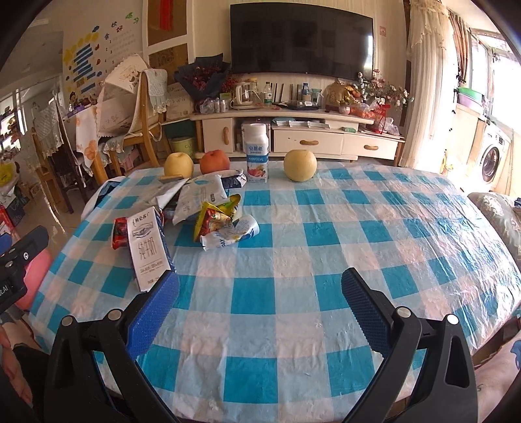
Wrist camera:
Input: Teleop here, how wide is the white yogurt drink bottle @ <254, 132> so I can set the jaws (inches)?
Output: The estimated width of the white yogurt drink bottle @ <254, 132> is 2.0 in.
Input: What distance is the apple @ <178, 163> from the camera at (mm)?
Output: The apple @ <178, 163> has a depth from the camera of 452 mm.
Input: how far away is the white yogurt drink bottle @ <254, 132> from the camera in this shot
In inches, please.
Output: The depth of the white yogurt drink bottle @ <254, 132> is 16.2 in.
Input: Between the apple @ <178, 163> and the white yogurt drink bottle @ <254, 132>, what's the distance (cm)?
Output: Measured point to point, the apple @ <178, 163> and the white yogurt drink bottle @ <254, 132> are 20.0 cm apart.
